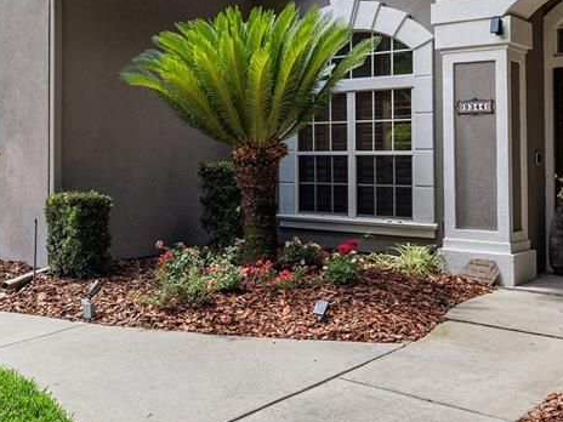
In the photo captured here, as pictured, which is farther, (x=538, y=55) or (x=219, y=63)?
(x=538, y=55)

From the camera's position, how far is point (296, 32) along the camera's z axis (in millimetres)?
7216

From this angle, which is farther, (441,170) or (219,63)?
(441,170)

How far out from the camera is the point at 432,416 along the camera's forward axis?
4428mm

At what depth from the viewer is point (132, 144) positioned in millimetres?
9032

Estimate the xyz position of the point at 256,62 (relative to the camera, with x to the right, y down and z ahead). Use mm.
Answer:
(-241, -1443, 6978)

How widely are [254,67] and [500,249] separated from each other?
3377 millimetres

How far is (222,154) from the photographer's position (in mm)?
10416

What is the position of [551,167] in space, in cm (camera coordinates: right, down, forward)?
(312, -54, 915)

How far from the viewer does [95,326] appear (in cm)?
620

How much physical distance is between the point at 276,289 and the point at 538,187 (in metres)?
3.70

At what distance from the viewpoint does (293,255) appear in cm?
793

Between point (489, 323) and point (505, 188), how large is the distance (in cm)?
210

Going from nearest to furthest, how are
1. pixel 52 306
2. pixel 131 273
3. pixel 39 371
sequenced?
pixel 39 371 < pixel 52 306 < pixel 131 273

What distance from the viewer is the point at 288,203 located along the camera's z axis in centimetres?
1041

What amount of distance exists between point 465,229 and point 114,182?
4106 mm

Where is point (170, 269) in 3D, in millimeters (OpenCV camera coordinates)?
(-1120, 591, 7271)

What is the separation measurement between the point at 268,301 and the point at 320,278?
0.75 metres

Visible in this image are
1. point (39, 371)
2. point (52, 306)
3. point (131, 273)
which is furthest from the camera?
point (131, 273)

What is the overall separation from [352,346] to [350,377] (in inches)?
30.3

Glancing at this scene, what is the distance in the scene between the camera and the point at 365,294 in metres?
6.97

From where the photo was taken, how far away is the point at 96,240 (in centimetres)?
791

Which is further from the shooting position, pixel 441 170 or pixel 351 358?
pixel 441 170
